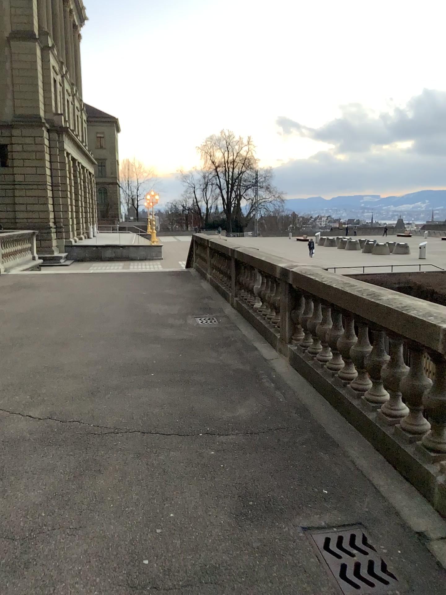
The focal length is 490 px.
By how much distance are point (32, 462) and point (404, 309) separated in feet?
8.36

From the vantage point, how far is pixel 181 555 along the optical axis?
2.38 m

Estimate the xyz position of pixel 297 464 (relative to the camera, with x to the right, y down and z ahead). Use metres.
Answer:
(0.50, 1.15, 3.27)

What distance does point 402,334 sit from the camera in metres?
3.20

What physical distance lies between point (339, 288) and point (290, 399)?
114cm

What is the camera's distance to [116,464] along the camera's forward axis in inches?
124

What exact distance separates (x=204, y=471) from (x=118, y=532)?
29.0 inches

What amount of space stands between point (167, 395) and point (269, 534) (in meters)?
2.00

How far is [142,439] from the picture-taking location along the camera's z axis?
352cm

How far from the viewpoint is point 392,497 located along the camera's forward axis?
9.55ft

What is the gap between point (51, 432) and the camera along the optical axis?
3.57m

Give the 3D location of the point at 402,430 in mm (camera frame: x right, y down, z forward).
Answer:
(1177, 909, 3238)

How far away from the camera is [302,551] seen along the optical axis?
2.47 metres

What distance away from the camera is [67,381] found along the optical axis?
15.2 ft

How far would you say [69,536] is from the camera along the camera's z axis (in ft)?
8.07

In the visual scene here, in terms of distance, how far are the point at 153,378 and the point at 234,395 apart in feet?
2.79

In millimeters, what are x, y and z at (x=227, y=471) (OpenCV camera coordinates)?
(36, 1145, 3135)

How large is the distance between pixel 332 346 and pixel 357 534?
2151 mm
